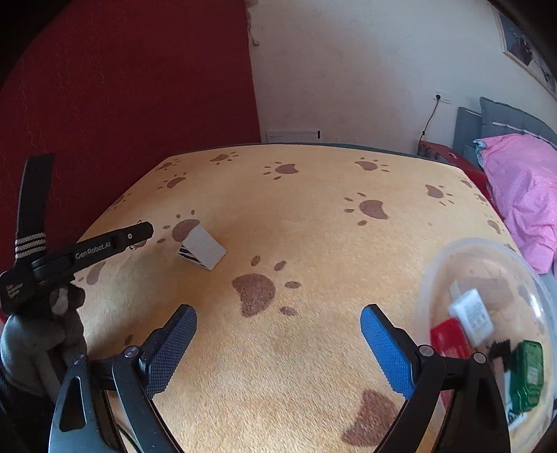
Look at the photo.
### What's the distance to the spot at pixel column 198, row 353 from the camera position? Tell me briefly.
The depth of the spot at pixel column 198, row 353 is 14.8 centimetres.

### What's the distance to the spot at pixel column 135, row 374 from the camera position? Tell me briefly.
The depth of the spot at pixel column 135, row 374 is 5.3 centimetres.

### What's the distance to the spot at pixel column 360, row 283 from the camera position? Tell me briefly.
The depth of the spot at pixel column 360, row 283 is 18.2 centimetres.

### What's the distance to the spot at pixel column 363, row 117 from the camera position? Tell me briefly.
The depth of the spot at pixel column 363, row 117 is 124.5 centimetres.

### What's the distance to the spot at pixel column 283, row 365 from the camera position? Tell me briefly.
The depth of the spot at pixel column 283, row 365 is 13.9 centimetres.

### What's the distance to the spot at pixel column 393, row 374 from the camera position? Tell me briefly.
The depth of the spot at pixel column 393, row 374 is 6.7 centimetres.

